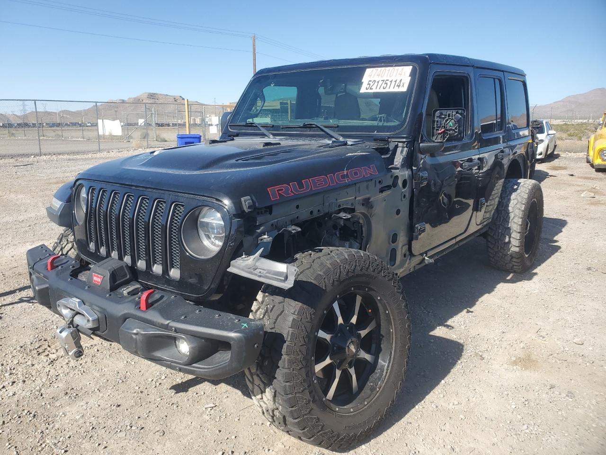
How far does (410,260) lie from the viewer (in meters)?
3.71

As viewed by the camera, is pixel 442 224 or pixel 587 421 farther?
pixel 442 224

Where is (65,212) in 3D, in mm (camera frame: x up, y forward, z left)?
(103, 3246, 1642)

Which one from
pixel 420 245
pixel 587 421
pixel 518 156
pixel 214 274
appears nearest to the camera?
pixel 214 274

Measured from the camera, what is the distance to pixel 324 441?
243 centimetres

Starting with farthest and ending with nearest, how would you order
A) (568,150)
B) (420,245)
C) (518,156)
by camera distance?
(568,150) > (518,156) > (420,245)

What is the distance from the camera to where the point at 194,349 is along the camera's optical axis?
2.16 metres

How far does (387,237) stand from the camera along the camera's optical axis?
3355mm

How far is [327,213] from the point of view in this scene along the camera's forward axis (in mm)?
2832

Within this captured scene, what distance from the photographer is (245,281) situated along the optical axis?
2.71 m

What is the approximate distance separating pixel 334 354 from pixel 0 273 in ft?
13.4

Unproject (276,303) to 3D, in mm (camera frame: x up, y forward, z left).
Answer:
(-374, 2328, 130)

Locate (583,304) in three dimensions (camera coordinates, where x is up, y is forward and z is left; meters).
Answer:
(-0.73, 4.46, -2.67)

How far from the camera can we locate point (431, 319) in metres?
4.14

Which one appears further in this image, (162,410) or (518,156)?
(518,156)

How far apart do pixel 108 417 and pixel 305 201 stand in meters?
1.75

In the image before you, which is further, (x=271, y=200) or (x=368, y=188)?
(x=368, y=188)

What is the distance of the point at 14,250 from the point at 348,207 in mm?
4604

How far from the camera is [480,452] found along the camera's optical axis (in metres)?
2.55

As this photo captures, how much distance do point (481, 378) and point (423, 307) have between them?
114 centimetres

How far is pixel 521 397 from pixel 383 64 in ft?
8.52

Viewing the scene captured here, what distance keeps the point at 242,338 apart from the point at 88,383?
168cm

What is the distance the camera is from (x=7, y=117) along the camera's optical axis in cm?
2317
